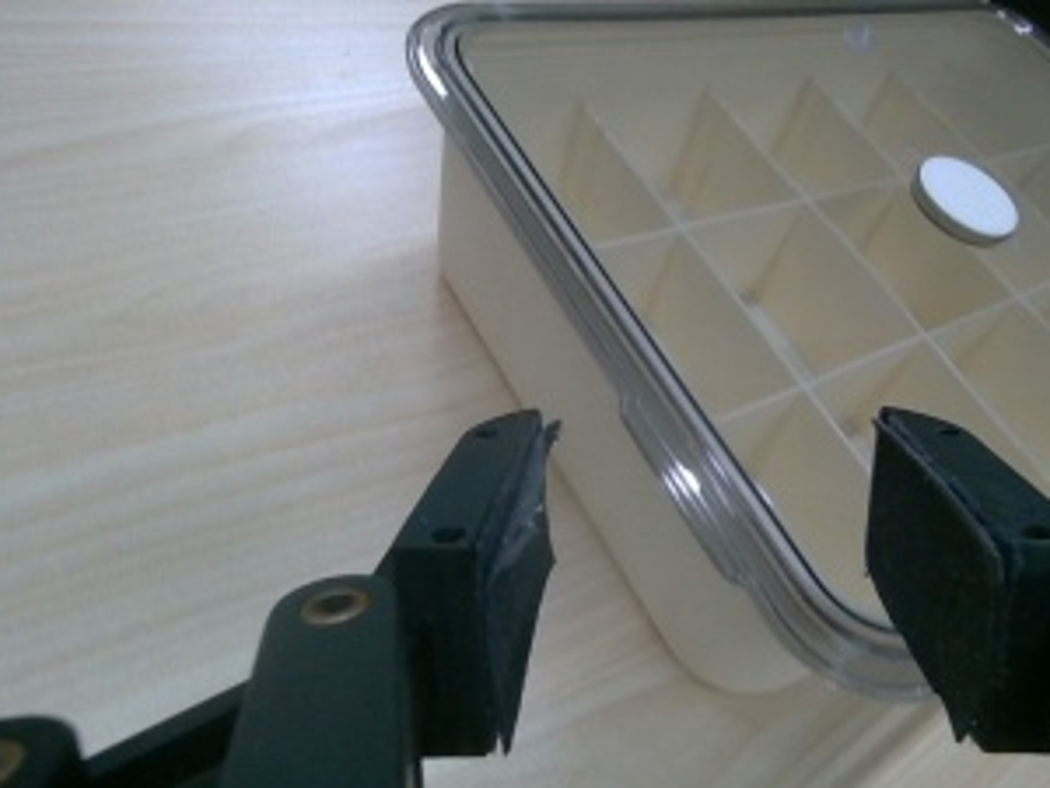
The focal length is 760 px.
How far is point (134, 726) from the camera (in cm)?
16.2
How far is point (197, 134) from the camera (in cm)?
25.6
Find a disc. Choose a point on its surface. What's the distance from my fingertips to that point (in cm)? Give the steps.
Where the fingertips would meet: pixel (706, 464), depth ≈ 11.2 cm
Disc: pixel (967, 197), depth ≈ 23.5 cm
Forward = object depth - fingertip depth = 23.5 - 11.2 = 12.3 cm
Right of the fingertips ≈ 9.3 cm
Down from the fingertips ≈ -7.5 cm
Total distance = √(forward² + right² + down²) = √(12.3² + 9.3² + (-7.5)²) = 17.1 cm
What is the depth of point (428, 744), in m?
0.075
